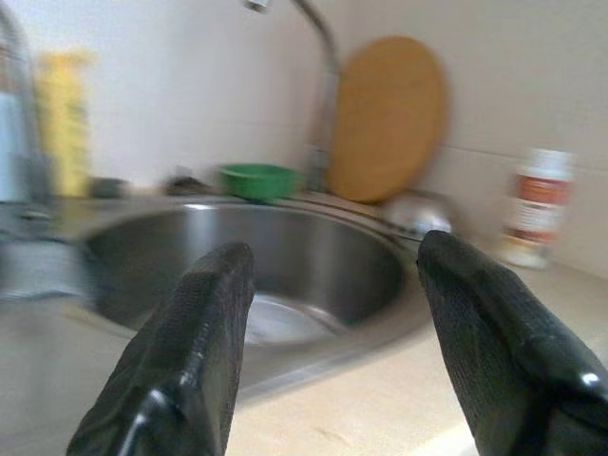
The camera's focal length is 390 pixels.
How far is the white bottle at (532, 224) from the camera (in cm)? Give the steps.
Real span ≈ 12.7 cm
Edges: (522, 265), (552, 150)
Apparent span = sqrt((552 - 522)^2 + (265 - 150)^2) = 119 px
Depth = focal length * real span / apparent span = 390 * 12.7 / 119 = 41.6 cm
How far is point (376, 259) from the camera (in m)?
0.496
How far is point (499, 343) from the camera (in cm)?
6.3
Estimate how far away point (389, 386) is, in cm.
21.5
